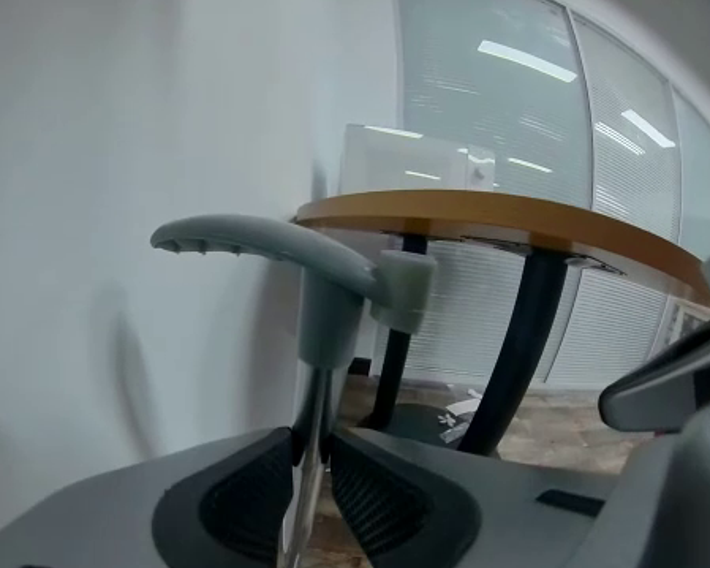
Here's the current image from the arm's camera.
Measure the dustpan seen at 332,279 to the counter seen at 506,219, straight line.
0.154 metres
Quick one: the surface at 217,415 or the surface at 174,189, which is farther out from the camera?
the surface at 217,415
Measured from the camera, is the dustpan seen at 332,279 farther than the counter seen at 506,219? True or false?
false
Is the surface at 343,352 nearer the camera than the surface at 535,353 is? True or false?
true
